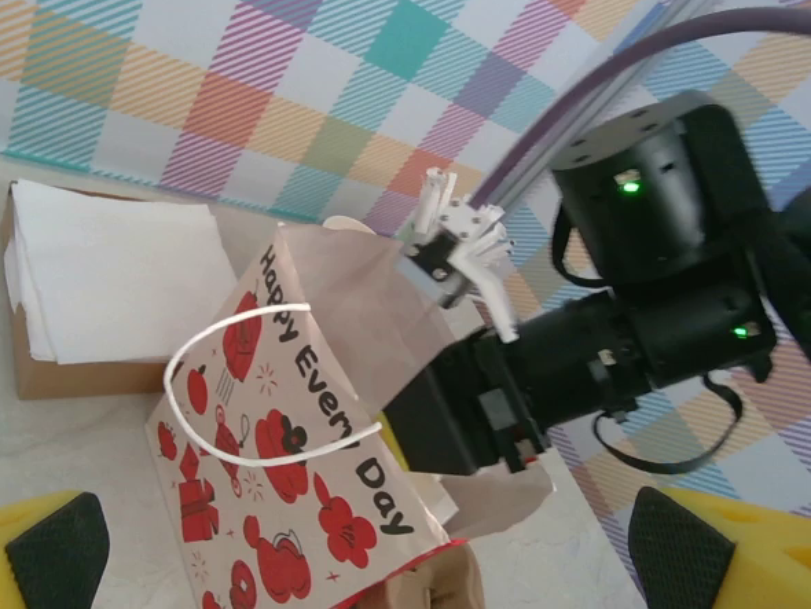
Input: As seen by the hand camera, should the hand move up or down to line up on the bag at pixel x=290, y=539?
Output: Down, as the camera sees it.
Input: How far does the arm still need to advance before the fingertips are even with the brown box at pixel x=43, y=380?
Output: About 29.7 centimeters along the axis.
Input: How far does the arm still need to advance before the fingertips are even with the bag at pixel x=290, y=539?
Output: The bag at pixel x=290, y=539 is 17.3 centimeters ahead.
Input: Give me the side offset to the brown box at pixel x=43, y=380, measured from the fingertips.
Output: Estimate: 25.8 centimeters left.
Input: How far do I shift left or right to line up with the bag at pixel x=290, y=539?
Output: 4.6 centimeters left, roughly.
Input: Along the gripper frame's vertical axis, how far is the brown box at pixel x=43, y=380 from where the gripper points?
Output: Go 16.5 centimeters down.
